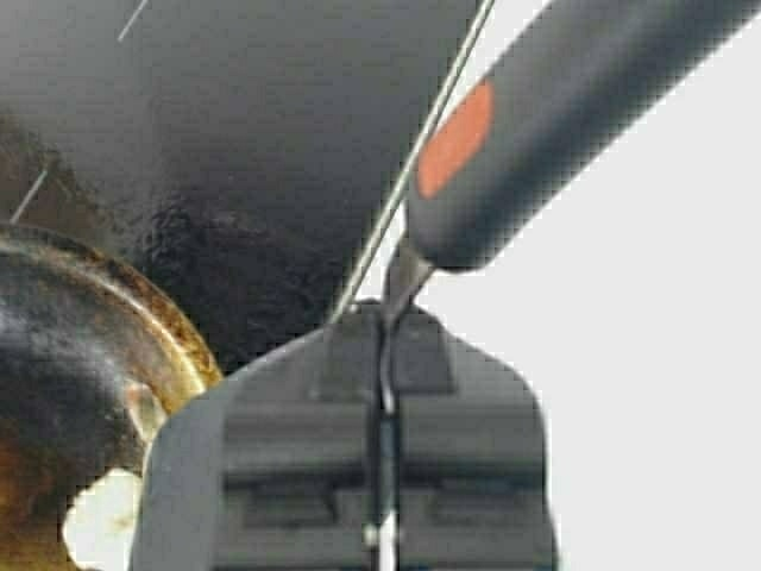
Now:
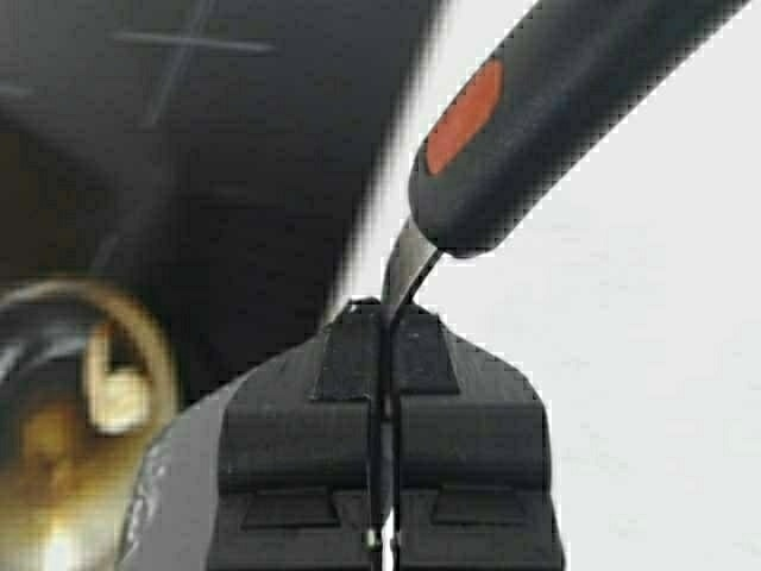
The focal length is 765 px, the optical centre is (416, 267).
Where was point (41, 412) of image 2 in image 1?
out of view
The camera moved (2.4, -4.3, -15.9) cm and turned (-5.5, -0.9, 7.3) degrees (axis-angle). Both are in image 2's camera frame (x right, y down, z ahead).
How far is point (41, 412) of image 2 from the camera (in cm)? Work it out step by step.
In image 1: out of view, so can't triangulate
Depth by eye ≈ 45.0 cm
